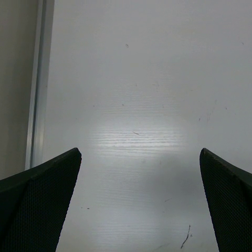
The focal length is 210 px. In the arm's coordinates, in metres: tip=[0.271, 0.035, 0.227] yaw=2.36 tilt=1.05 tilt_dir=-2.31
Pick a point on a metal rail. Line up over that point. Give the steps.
Metal rail: pixel (37, 105)
Going straight down, the gripper lands at: (153, 157)
Offset right in the picture ≈ -0.225 m
Offset up in the picture ≈ 0.099 m
Picture right, in the arm's axes = (cos(yaw), sin(yaw)) = (cos(2.36), sin(2.36)) = (-0.710, 0.704)
Picture up, in the arm's axes = (-sin(yaw), cos(yaw)) = (-0.704, -0.710)
Move = offset right · picture right + offset up · picture up = -0.225 · (-0.710, 0.704) + 0.099 · (-0.704, -0.710) = (0.090, -0.229) m
New position = tip + move = (0.271, 0.035) + (0.090, -0.229) = (0.361, -0.194) m
Length of the move = √(0.090² + (-0.229)²) = 0.246 m
Lined up before moving (within 0.02 m)? 0.246 ≥ 0.02, so no
